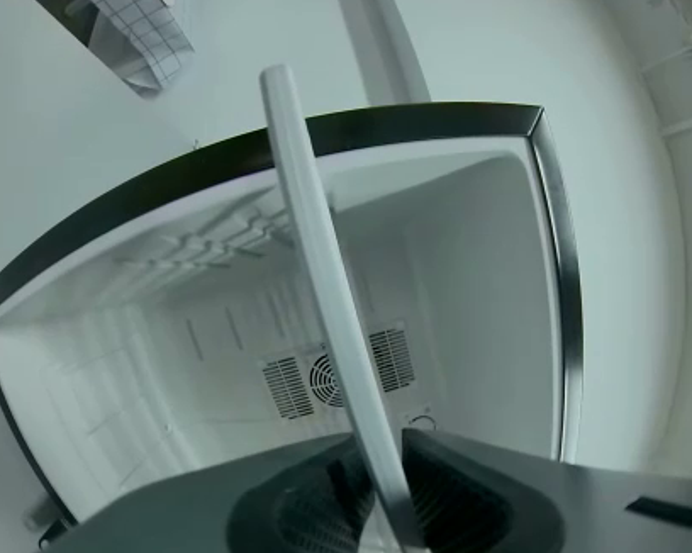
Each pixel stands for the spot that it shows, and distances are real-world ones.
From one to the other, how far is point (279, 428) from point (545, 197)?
0.400 meters

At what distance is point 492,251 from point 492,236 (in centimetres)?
1.2

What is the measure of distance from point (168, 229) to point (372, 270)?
0.776ft

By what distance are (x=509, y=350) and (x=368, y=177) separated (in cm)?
15.9

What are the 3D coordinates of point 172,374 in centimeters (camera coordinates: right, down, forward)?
(-25.3, 13.2, 32.1)

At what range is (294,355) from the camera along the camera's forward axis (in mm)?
327

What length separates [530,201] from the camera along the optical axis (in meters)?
0.121

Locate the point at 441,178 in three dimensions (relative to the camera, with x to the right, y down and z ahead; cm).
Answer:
(5.8, -6.2, 14.8)

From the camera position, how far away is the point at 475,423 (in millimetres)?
233

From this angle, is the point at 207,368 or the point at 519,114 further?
the point at 207,368

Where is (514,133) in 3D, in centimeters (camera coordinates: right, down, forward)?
(9.1, -8.3, 11.6)

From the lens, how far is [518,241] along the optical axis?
0.445ft

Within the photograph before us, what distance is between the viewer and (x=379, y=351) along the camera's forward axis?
1.088ft

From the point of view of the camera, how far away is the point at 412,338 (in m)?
0.332

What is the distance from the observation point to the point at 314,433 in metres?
0.330

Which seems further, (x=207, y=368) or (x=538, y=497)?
(x=207, y=368)

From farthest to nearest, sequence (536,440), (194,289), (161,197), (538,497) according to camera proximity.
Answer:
(194,289) > (536,440) > (161,197) > (538,497)

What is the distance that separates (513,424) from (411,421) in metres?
0.200

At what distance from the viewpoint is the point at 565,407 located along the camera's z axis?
0.121 meters

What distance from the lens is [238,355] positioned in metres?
0.326

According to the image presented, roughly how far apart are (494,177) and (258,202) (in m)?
0.138

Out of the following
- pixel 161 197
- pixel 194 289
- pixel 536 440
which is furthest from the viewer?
pixel 194 289

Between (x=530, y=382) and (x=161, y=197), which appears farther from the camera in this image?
(x=530, y=382)
